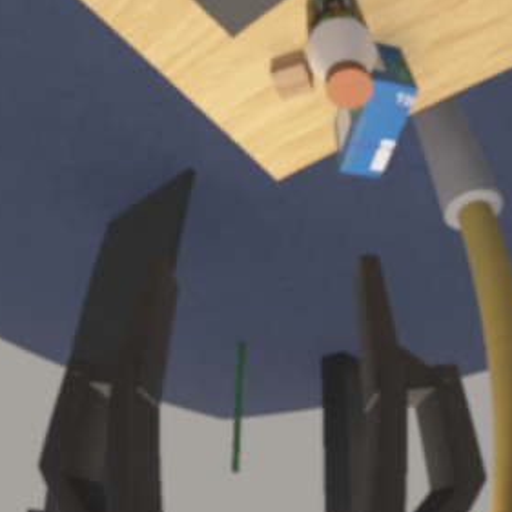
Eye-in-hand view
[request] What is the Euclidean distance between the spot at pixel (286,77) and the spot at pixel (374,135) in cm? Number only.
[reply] 9.8
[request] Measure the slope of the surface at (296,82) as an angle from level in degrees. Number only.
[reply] 0
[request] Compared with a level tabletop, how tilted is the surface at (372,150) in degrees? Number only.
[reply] 0
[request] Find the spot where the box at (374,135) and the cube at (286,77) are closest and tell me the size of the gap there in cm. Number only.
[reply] 3.6
